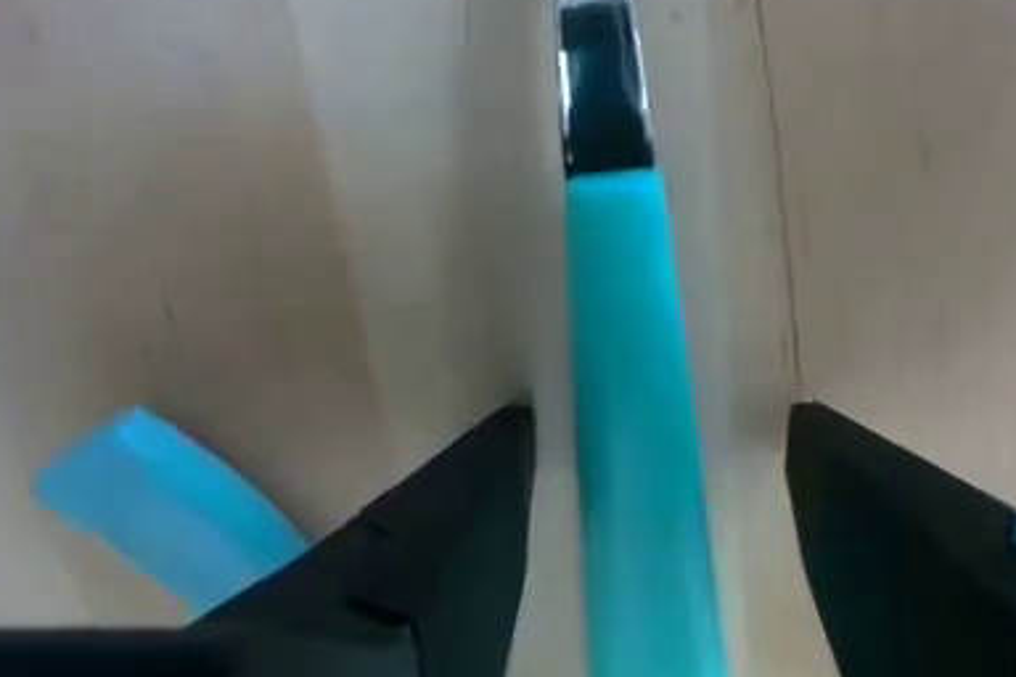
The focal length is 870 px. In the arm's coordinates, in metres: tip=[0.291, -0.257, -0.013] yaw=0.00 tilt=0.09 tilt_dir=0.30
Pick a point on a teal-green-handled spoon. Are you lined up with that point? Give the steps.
Teal-green-handled spoon: at (615, 337)
Going straight down, the gripper lands at: (682, 453)
Offset right in the image ≈ -0.011 m
Offset up in the image ≈ 0.022 m
Image right, in the arm's axes = (cos(yaw), sin(yaw)) = (cos(0.00), sin(0.00)) = (1.000, 0.000)
Image up, in the arm's axes = (-sin(yaw), cos(yaw)) = (0.000, 1.000)
Move = offset right · image right + offset up · image up = -0.011 · (1.000, 0.000) + 0.022 · (0.000, 1.000) = (-0.011, 0.022) m
New position = tip + move = (0.291, -0.257) + (-0.011, 0.022) = (0.280, -0.235) m
Length of the move = √((-0.011)² + 0.022²) = 0.025 m
Lined up (within 0.02 m)? 0.025 ≥ 0.02, so no
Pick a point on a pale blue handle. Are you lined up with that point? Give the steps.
Pale blue handle: at (152, 490)
Going straight down, the gripper lands at: (682, 453)
Offset right in the image ≈ -0.060 m
Offset up in the image ≈ 0.005 m, ignoring height (the point only appears below the landing spot because of the viewpoint)
Image right, in the arm's axes = (cos(yaw), sin(yaw)) = (cos(0.00), sin(0.00)) = (1.000, 0.000)
Image up, in the arm's axes = (-sin(yaw), cos(yaw)) = (0.000, 1.000)
Move = offset right · image right + offset up · image up = -0.060 · (1.000, 0.000) + 0.005 · (0.000, 1.000) = (-0.060, 0.005) m
New position = tip + move = (0.291, -0.257) + (-0.060, 0.005) = (0.231, -0.252) m
Length of the move = √((-0.060)² + 0.005²) = 0.060 m
Lined up (within 0.02 m)? 0.060 ≥ 0.02, so no
